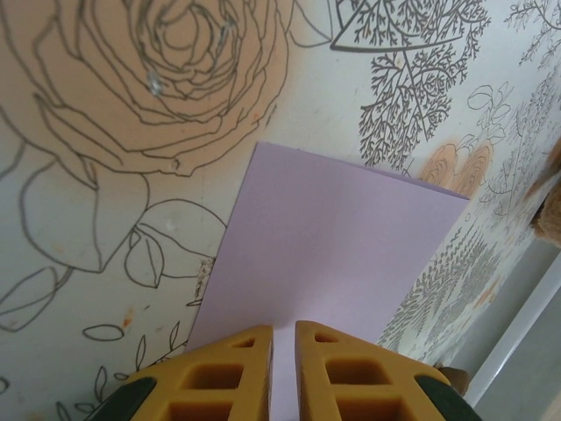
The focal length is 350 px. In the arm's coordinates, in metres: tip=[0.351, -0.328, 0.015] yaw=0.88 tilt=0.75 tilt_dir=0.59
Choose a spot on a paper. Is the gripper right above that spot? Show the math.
Paper: pixel (330, 240)
Where the gripper would land: (274, 330)
Error right in the image ≈ 0.019 m
Error up in the image ≈ 0.022 m
Image right, in the arm's axes = (cos(yaw), sin(yaw)) = (cos(0.88), sin(0.88)) = (0.637, 0.771)
Image up, in the arm's axes = (-sin(yaw), cos(yaw)) = (-0.771, 0.637)
Move = error right × image right + error up × image up = 0.019 × (0.637, 0.771) + 0.022 × (-0.771, 0.637) = (-0.005, 0.029) m
Target = tip + move = (0.351, -0.328) + (-0.005, 0.029) = (0.346, -0.299) m
Length of the move = √((-0.005)² + 0.029²) = 0.029 m
Lined up (within 0.02 m)? 0.029 ≥ 0.02, so no
